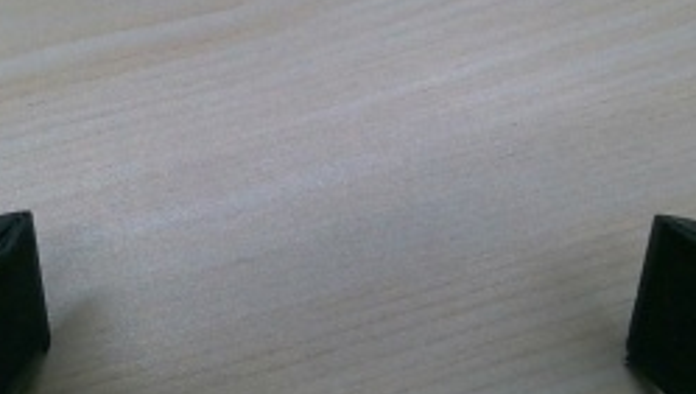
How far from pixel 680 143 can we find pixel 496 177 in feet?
0.119

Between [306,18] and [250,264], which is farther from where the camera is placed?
[306,18]

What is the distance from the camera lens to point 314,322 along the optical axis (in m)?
0.100

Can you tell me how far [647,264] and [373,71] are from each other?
6.1 cm

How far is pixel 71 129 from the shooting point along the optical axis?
0.368 feet

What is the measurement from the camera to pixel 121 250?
0.337 ft

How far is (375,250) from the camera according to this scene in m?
0.107

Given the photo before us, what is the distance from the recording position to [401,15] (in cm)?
13.1

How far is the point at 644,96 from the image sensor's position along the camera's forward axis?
4.94 inches

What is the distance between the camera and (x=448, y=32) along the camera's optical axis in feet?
0.424

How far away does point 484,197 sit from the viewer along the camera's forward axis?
0.113 metres

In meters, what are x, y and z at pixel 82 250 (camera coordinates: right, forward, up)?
(-0.047, 0.102, -0.009)

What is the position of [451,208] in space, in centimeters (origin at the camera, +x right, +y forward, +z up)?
(1.8, 11.2, -0.2)

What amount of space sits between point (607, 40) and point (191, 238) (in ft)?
0.307

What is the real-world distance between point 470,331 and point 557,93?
52 mm

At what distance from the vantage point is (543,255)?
0.359ft

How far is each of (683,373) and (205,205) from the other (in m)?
0.076

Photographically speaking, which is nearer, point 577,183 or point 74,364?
point 74,364

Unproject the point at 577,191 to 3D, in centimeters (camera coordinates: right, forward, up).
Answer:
(4.1, 11.5, 0.1)

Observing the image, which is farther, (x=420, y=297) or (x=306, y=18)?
(x=306, y=18)
